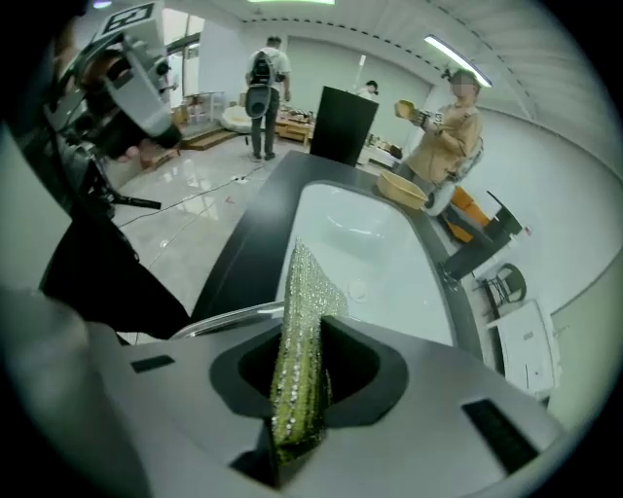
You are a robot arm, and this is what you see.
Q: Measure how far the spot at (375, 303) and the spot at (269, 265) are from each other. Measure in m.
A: 0.285m
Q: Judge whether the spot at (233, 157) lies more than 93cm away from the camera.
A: yes
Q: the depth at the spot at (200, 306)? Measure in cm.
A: 12.6cm
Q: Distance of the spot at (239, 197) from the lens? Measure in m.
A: 1.433m
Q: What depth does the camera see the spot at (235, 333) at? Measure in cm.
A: 6.8cm
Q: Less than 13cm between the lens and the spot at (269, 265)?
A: no
